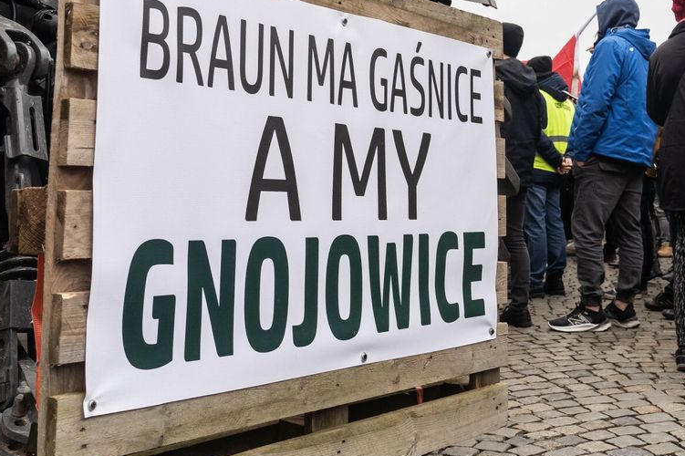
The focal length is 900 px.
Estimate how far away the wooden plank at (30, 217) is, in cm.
200.2
